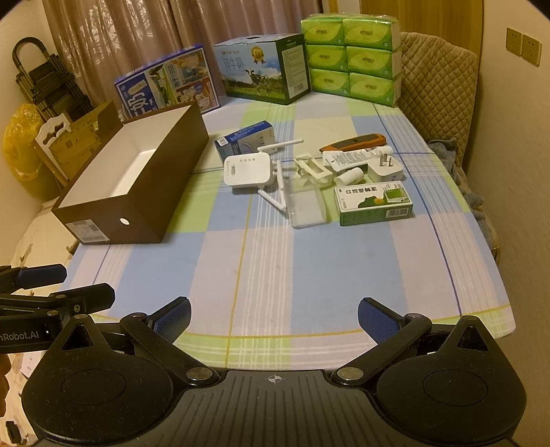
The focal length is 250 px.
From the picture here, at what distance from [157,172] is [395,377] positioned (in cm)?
45.2

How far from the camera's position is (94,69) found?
4.105 ft

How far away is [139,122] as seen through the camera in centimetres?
58.4

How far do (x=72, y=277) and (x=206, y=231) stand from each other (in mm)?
319

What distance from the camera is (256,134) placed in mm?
483

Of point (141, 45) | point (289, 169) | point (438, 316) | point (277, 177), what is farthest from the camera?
point (141, 45)

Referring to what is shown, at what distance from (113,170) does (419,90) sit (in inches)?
38.70

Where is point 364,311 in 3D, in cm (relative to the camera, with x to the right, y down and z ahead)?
(4.5, 3.7, 12.1)

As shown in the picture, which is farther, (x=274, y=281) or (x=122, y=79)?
(x=122, y=79)

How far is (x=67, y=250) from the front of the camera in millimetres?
895

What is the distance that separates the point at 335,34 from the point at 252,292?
667mm

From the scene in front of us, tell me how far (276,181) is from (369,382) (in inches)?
17.50

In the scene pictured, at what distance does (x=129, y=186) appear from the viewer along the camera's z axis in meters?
0.565

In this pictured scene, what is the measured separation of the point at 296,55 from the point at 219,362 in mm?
744

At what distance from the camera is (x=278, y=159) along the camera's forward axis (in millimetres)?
520

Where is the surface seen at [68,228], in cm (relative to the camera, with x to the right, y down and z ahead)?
(-43.5, -1.9, 41.6)

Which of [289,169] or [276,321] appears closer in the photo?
[276,321]

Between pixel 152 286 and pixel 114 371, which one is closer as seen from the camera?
pixel 114 371

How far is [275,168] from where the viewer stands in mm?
463

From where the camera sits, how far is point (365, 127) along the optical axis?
54.8cm

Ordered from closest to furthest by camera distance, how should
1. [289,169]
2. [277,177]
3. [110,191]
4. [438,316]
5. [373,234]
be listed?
[438,316], [373,234], [277,177], [289,169], [110,191]

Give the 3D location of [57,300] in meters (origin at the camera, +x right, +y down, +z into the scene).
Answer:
(-0.129, 0.037, 0.110)

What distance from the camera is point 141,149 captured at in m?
0.657
